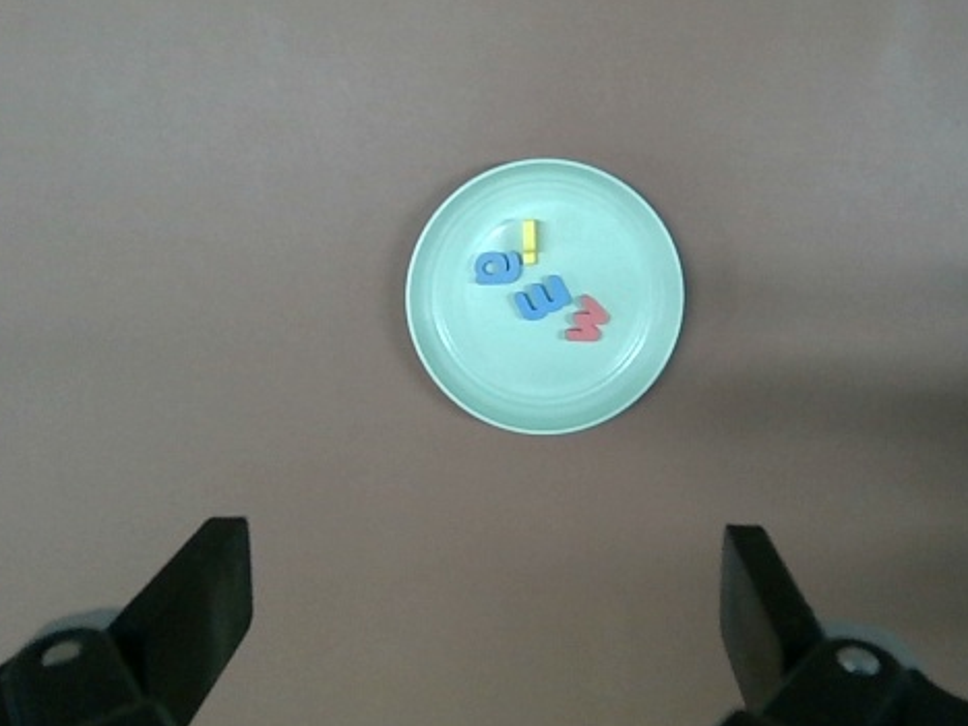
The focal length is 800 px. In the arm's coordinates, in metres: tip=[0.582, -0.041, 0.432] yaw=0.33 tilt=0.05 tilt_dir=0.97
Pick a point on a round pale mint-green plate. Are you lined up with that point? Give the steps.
Round pale mint-green plate: at (516, 371)
Where the gripper would land: (504, 309)
Offset right in the picture ≈ 0.008 m
Offset up in the picture ≈ -0.047 m
Picture right, in the arm's axes = (cos(yaw), sin(yaw)) = (cos(0.33), sin(0.33)) = (0.946, 0.324)
Picture up, in the arm's axes = (-sin(yaw), cos(yaw)) = (-0.324, 0.946)
Move = offset right × picture right + offset up × picture up = 0.008 × (0.946, 0.324) + (-0.047) × (-0.324, 0.946) = (0.023, -0.042) m
Goal = tip + move = (0.582, -0.041) + (0.023, -0.042) = (0.605, -0.083) m
Distance to move = √(0.023² + (-0.042)²) = 0.048 m
Lined up (within 0.02 m)? 0.048 ≥ 0.02, so no
